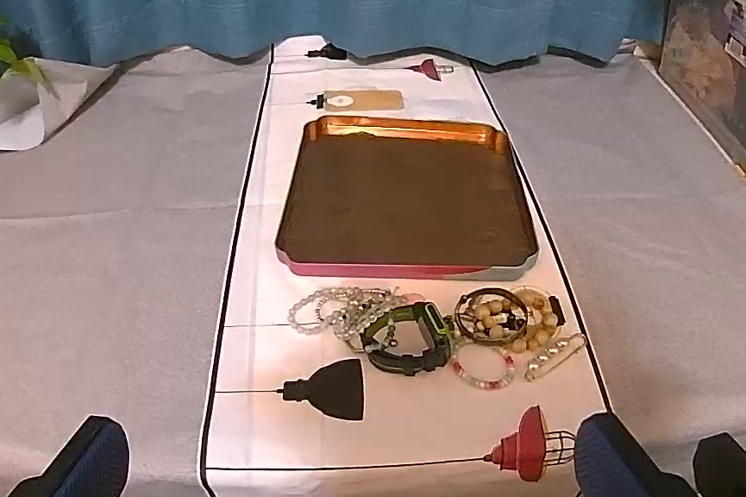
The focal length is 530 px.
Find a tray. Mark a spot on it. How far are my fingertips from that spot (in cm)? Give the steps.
Where the fingertips would meet: pixel (347, 402), depth ≈ 13.1 cm
Tray: pixel (404, 200), depth ≈ 57.5 cm
Forward = object depth − fingertip depth = 57.5 − 13.1 = 44.4 cm
Right of the fingertips ≈ 6.1 cm
Down from the fingertips ≈ -10.4 cm
Total distance = √(forward² + right² + down²) = √(44.4² + 6.1² + (-10.4)²) = 46.0 cm
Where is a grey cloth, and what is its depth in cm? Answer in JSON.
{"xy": [77, 231], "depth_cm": 55.6}
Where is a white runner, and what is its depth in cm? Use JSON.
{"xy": [259, 370], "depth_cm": 42.9}
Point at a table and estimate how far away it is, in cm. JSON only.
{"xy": [34, 265], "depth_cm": 52.2}
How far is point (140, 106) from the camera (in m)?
0.74
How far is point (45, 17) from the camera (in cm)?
68.4
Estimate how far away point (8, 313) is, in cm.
47.5
